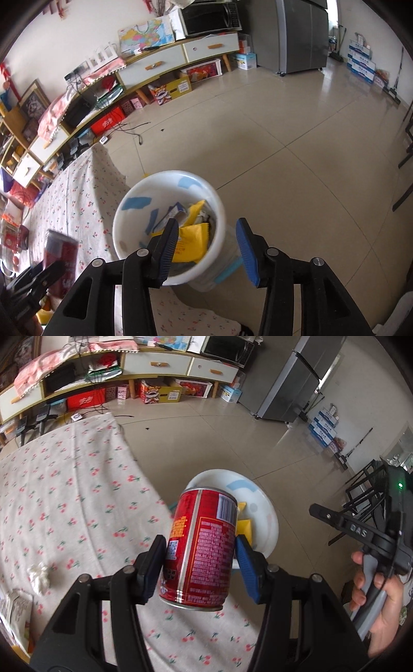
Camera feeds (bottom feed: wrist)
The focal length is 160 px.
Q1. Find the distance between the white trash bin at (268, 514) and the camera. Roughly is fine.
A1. 0.30 m

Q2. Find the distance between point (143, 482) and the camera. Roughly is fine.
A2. 0.23 m

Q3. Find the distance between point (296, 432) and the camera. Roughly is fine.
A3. 1.64 m

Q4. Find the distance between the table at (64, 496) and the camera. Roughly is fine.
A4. 0.17 m

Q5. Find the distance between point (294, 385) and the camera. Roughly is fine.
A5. 1.02 m

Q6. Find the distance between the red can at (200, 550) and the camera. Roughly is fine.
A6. 0.09 m

